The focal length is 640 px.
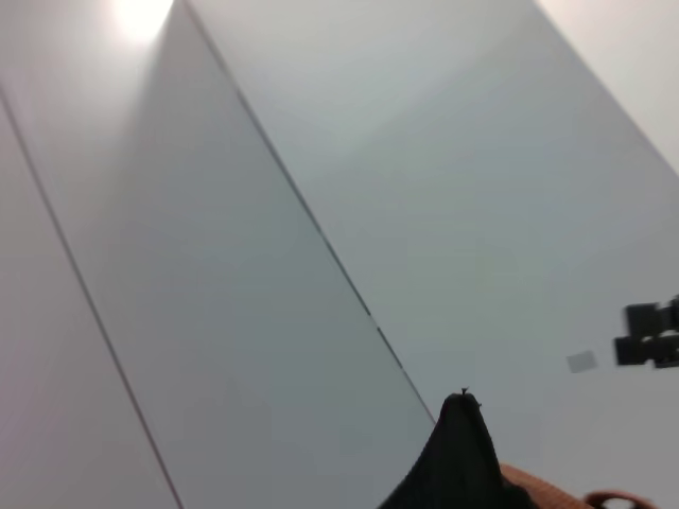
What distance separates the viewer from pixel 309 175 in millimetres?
892

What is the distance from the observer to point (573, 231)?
0.735 metres

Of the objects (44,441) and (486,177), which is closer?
(44,441)

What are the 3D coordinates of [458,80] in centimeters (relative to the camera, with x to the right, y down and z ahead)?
(15.7, -22.0, 80.5)

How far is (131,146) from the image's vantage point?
738 millimetres

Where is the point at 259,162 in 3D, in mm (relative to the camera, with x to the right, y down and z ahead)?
(-95, -124, 843)

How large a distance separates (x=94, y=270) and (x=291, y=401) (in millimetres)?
242

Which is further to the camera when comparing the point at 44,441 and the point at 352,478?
the point at 352,478

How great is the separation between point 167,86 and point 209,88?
0.070 m

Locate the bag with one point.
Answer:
[457,457]

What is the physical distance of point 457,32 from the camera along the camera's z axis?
2.653 feet

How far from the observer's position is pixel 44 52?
0.731 metres

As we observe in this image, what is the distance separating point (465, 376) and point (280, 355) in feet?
0.781

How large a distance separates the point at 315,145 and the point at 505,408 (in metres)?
0.423

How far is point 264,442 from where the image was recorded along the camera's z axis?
2.145ft

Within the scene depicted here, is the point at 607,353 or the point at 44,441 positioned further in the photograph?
the point at 607,353

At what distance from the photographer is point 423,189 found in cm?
82.0

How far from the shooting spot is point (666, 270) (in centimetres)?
68.9
